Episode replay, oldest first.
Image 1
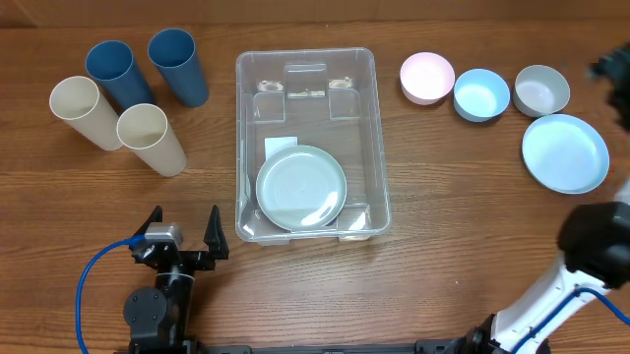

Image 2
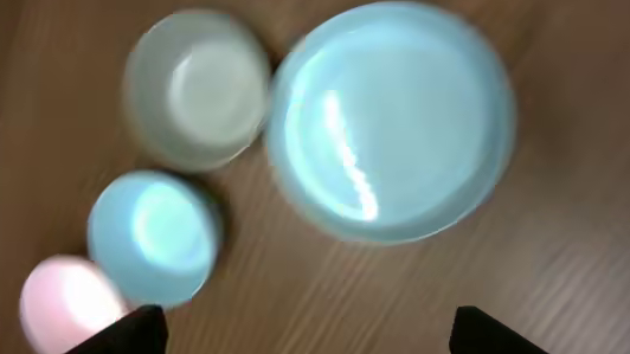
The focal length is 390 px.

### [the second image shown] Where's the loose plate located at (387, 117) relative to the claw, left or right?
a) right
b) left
a

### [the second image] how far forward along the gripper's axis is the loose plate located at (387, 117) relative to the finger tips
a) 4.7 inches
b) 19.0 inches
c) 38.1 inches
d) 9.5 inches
d

